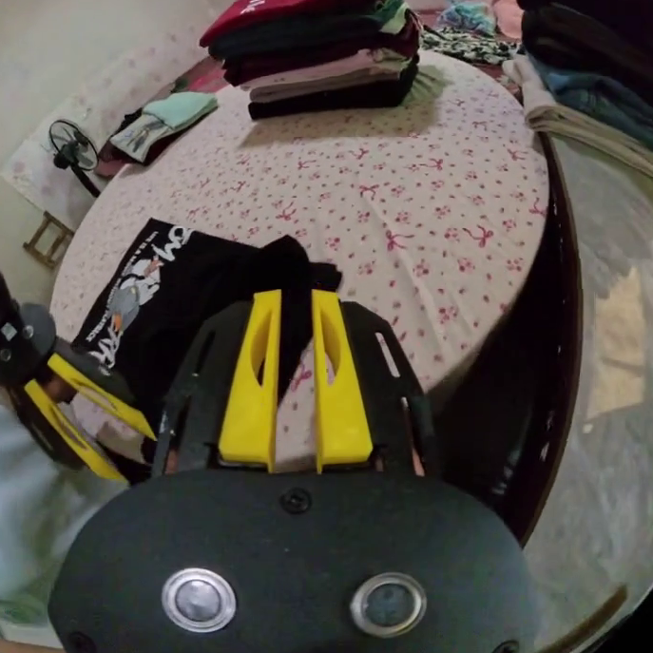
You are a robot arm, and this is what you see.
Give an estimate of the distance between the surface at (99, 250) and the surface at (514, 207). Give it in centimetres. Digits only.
80.1

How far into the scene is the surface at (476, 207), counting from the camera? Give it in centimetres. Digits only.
25.0

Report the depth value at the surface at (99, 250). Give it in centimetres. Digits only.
47.3

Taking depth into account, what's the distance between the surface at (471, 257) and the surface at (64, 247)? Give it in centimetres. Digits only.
220.7

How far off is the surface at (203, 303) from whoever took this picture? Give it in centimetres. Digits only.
28.1

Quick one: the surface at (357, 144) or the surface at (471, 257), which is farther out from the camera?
surface at (357, 144)

